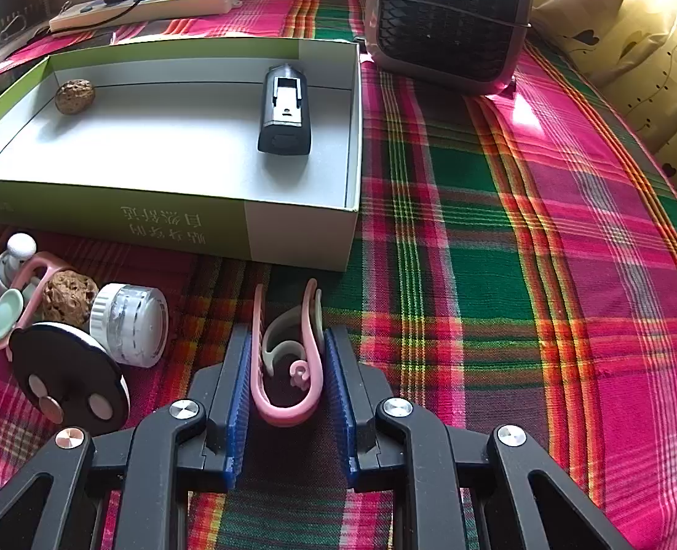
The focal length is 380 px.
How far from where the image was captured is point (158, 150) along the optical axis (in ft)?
0.593

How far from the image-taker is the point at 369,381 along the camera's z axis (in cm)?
9.5

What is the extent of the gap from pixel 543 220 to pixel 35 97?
350mm

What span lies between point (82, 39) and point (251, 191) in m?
0.376

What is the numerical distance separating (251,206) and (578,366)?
147 mm

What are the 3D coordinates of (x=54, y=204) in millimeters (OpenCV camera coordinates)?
(-119, -28, 124)

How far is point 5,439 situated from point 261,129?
18.1cm

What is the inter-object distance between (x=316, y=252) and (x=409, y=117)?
0.135m

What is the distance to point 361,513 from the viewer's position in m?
0.101

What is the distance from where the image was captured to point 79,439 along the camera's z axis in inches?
2.41

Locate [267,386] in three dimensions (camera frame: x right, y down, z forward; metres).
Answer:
(-0.023, 0.037, 0.121)

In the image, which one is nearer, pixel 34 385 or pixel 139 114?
pixel 34 385

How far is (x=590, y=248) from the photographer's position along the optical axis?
17.4cm

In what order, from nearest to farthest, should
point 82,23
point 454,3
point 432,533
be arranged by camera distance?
point 432,533 → point 454,3 → point 82,23

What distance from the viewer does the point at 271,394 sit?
0.119 meters

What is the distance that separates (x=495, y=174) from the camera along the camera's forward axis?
0.653 ft

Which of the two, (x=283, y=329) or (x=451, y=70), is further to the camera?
(x=451, y=70)

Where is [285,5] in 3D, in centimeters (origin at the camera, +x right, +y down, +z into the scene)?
(-5.2, -31.3, 35.7)

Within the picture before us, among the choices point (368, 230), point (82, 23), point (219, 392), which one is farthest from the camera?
point (82, 23)

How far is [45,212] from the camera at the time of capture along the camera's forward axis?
0.129 metres

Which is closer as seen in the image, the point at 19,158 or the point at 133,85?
the point at 19,158

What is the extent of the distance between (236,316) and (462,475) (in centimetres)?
9.5

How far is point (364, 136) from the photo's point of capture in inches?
8.05
